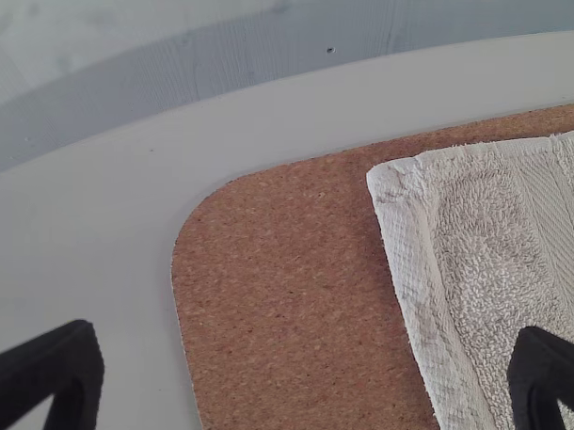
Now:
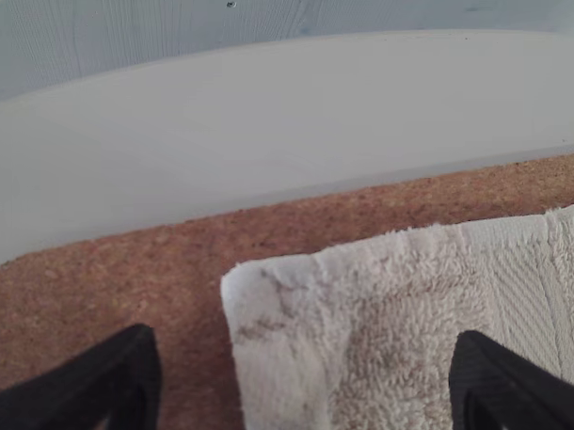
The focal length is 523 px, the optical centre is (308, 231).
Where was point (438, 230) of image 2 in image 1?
[482, 144]
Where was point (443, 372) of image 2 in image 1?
[495, 221]
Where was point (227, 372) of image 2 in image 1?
[372, 224]
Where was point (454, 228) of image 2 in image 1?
[491, 144]
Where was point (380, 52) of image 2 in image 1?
[438, 57]
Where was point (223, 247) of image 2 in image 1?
[365, 162]
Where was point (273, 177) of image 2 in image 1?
[387, 127]
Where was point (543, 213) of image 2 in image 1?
[548, 136]
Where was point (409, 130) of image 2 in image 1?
[460, 97]
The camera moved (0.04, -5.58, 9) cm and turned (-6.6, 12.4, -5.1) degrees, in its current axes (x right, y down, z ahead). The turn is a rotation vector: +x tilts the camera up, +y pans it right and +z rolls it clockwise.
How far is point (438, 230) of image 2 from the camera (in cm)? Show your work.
Match in image 1: (482, 144)
Lens distortion: too large to triangulate
Estimated depth ≈ 12.3 cm
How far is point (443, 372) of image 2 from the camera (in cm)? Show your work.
Match in image 1: (495, 221)
Lens distortion: too large to triangulate
Estimated depth ≈ 11.6 cm
